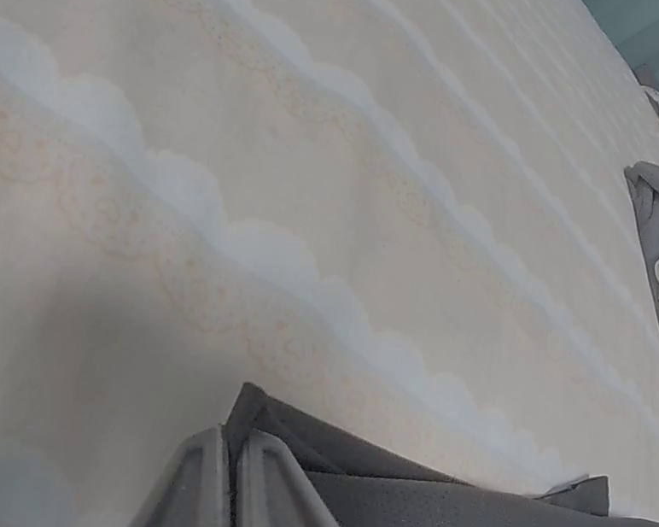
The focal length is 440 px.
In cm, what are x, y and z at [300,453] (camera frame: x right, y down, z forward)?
(-0.6, 4.7, 10.7)

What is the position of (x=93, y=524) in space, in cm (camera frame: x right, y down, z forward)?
(-4.3, 5.3, 7.2)

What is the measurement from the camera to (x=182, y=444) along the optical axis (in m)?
0.086

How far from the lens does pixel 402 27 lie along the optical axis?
0.668 ft

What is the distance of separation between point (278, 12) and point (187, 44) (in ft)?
0.158

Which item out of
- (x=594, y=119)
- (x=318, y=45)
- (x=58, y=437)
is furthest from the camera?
(x=594, y=119)

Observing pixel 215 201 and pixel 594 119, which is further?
pixel 594 119

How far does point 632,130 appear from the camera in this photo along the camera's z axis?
2.094ft

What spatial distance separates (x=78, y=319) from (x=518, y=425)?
16.9 cm

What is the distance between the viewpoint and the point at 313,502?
6.9cm

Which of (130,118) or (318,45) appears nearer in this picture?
(130,118)

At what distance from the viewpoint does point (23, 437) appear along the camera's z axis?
0.222 ft

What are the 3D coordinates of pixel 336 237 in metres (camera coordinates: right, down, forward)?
(0.002, -0.007, 0.132)

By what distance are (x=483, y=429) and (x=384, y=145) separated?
10.9 centimetres

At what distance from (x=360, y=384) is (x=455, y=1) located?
269mm

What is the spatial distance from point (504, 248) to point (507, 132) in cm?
8.5

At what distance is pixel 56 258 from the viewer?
7.9cm

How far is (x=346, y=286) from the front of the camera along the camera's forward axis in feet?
0.427

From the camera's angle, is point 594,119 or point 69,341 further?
point 594,119

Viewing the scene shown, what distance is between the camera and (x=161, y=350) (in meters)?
0.090

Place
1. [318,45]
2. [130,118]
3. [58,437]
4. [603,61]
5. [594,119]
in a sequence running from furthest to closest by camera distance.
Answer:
[603,61] > [594,119] > [318,45] > [130,118] > [58,437]

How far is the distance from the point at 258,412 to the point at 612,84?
2.755ft

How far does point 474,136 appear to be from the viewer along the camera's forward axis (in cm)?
21.6
